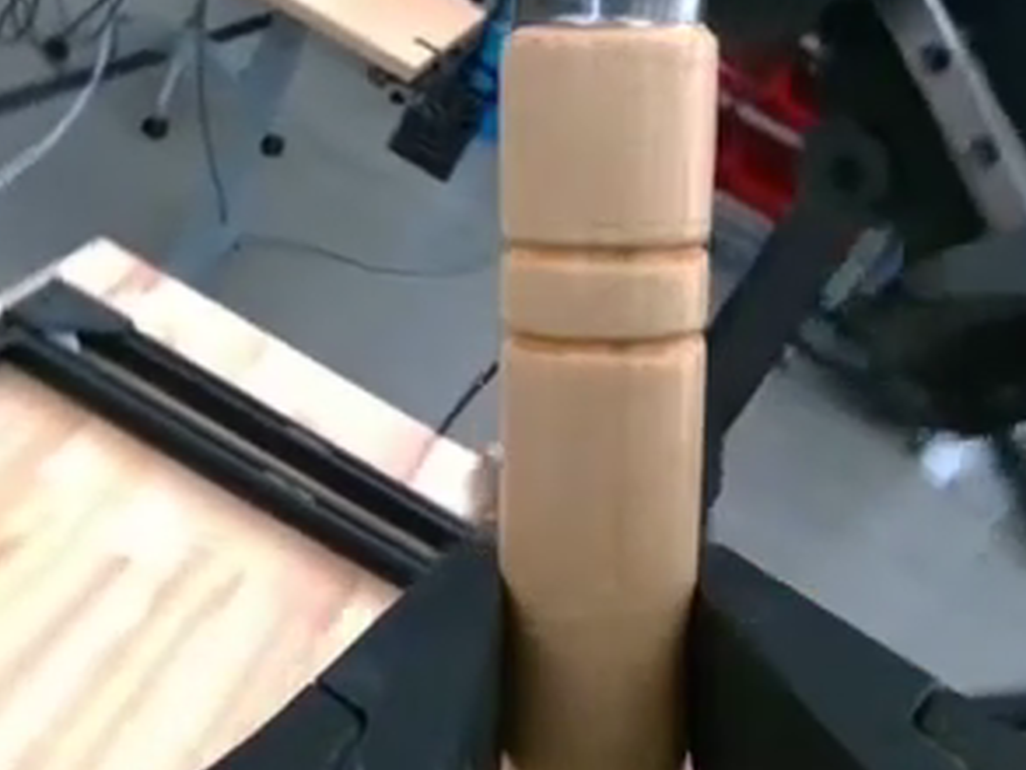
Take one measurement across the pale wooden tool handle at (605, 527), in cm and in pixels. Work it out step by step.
Physical size ≈ 1.7 cm
Edge pixels: (502, 526), (698, 528)
Size in the image = √((698 − 502)² + (528 − 526)²) = 196 px
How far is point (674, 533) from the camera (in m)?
0.10
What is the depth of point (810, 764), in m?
0.07
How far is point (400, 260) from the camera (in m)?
3.19
